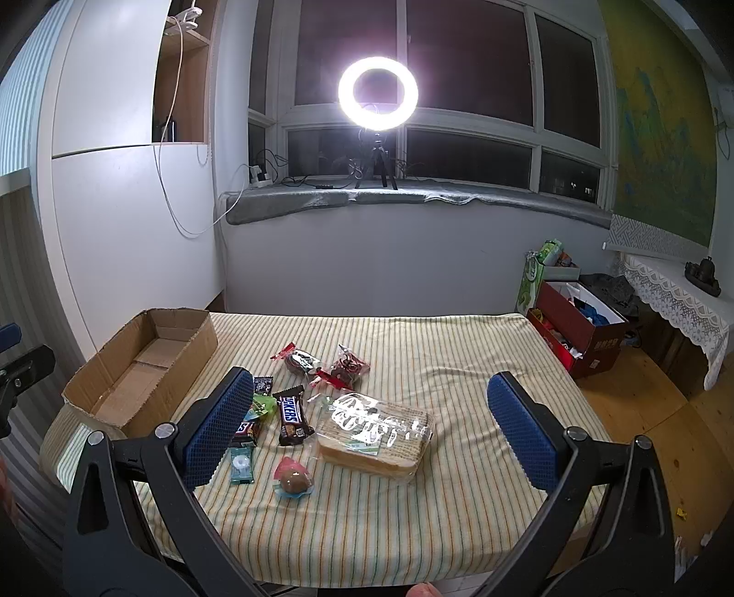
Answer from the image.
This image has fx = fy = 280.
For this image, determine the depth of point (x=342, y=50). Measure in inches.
46.4 inches

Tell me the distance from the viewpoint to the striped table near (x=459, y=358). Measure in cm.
41.0 centimeters

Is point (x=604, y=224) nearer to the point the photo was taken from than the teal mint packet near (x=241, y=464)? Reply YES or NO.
NO

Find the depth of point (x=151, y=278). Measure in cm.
53.6 centimeters

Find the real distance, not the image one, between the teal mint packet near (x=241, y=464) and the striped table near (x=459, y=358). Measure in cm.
33.4 centimeters

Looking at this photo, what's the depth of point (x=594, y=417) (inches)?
10.3 inches

